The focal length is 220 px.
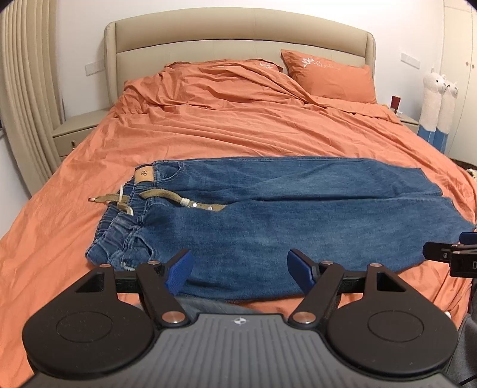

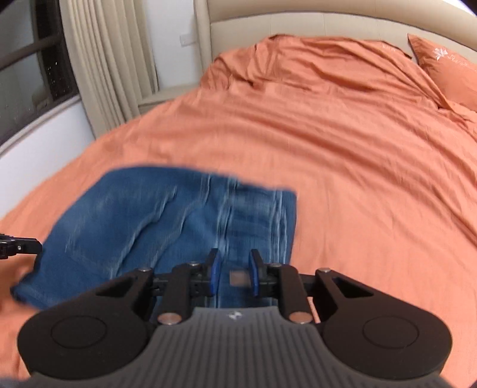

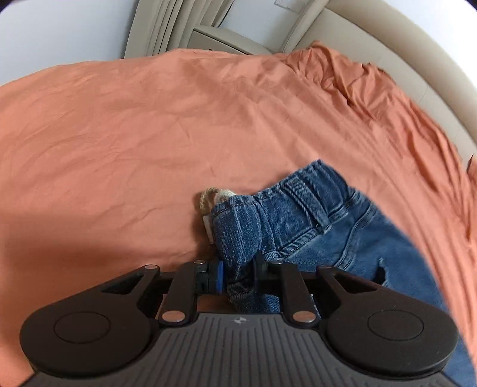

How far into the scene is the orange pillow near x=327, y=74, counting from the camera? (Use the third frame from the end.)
110.6 centimetres or so.

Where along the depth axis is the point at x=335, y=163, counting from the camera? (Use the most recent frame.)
Its depth is about 24.5 centimetres.

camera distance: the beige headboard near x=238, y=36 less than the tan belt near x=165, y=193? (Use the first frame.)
no

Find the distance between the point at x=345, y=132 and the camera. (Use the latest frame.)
Roughly 32.8 centimetres from the viewpoint.

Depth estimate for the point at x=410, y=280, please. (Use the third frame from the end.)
About 27.8 centimetres from the camera.

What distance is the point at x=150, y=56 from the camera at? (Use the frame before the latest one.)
Roughly 129.2 centimetres from the viewpoint.

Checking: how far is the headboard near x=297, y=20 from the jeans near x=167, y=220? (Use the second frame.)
Approximately 114.7 centimetres.

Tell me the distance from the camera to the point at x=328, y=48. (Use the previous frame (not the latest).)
Around 62.9 centimetres.

